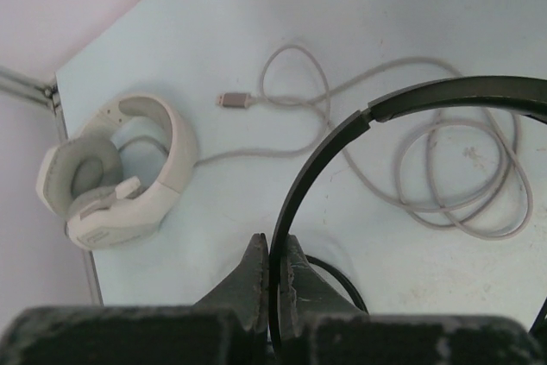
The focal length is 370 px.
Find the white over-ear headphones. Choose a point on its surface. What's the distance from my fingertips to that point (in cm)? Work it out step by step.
Where the fingertips would meet: pixel (276, 242), depth: about 14.9 cm
White over-ear headphones: pixel (113, 210), depth: about 41.6 cm
Ahead = object depth - fingertip depth = 41.6 - 14.9 = 26.7 cm
Right of the fingertips: about -18.8 cm
Down from the fingertips: about -0.4 cm
Straight-line distance = sqrt(ahead^2 + right^2 + down^2) = sqrt(26.7^2 + (-18.8)^2 + (-0.4)^2) = 32.7 cm
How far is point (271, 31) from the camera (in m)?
0.46
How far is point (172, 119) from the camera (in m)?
0.44
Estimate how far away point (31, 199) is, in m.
0.57
